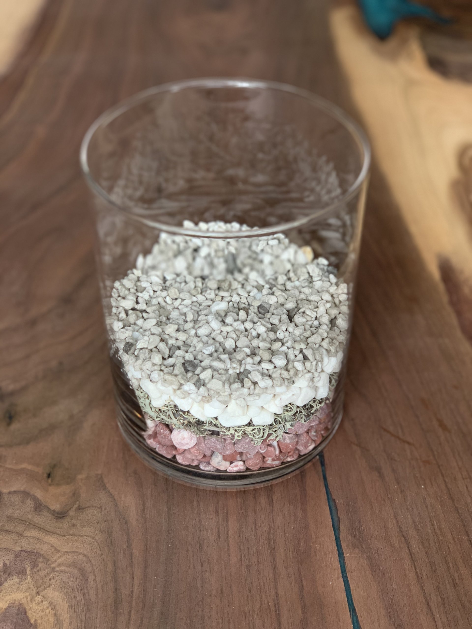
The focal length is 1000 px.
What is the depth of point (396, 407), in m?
0.474
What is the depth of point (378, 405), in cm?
47.6
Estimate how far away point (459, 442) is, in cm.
45.8
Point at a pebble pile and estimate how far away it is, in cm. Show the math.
Pixel: (229, 329)
Edges: (112, 335), (346, 323)
Span in pixels = sqrt((346 - 112)^2 + (335 - 323)^2) = 234 px
Actual span ≈ 9.8 cm
Distance = focal length * actual span / span in pixels = 1000 * 9.8 / 234 = 41.9 cm
